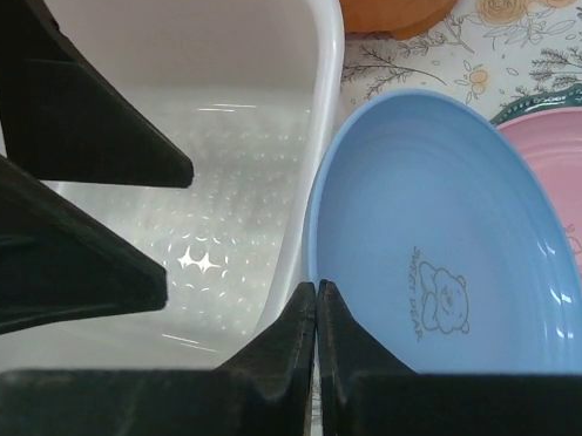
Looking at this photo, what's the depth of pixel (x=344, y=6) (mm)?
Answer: The distance from the camera to pixel (x=344, y=6) is 330 millimetres.
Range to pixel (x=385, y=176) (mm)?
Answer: The camera's distance to pixel (x=385, y=176) comes out to 201 millimetres.
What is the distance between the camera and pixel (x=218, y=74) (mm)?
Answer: Pixel (x=218, y=74) is at a depth of 388 millimetres.
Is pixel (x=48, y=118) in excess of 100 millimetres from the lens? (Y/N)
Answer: Y
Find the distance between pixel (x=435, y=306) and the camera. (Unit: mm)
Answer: By my estimate, pixel (x=435, y=306) is 196 millimetres from the camera.
